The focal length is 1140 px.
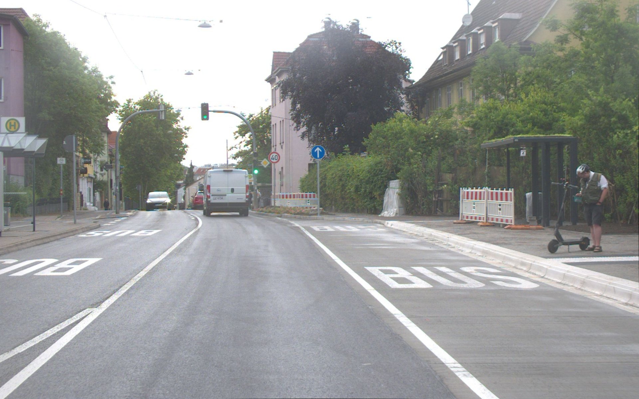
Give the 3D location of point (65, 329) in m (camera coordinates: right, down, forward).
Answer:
(-2.67, 1.41, 12.07)

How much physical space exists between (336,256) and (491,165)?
756 inches

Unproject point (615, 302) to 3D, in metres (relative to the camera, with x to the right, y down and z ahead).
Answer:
(3.78, 1.35, 14.49)

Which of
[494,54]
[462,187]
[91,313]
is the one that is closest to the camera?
[91,313]

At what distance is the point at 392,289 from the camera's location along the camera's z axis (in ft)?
52.8

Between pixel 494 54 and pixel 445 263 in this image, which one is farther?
pixel 494 54

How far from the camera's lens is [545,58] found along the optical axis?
42.6 m

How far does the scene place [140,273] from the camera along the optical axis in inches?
751

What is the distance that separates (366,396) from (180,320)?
15.7 feet

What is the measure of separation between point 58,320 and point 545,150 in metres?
25.2

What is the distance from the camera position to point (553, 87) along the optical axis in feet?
136

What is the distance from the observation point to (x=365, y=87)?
65732mm

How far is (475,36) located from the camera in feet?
211

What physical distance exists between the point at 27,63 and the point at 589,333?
174 feet

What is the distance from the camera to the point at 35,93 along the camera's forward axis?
64.3m

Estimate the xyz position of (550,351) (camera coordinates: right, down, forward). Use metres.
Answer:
(2.14, 1.42, 10.44)

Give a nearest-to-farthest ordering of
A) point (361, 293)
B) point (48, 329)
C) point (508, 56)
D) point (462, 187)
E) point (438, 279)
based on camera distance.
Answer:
point (48, 329), point (361, 293), point (438, 279), point (462, 187), point (508, 56)

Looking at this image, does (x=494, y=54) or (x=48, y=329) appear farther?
(x=494, y=54)

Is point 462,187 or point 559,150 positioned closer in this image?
point 559,150

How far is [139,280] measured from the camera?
17.5 m

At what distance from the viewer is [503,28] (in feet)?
190

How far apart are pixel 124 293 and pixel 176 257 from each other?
7162 millimetres

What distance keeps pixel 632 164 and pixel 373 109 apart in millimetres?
33807
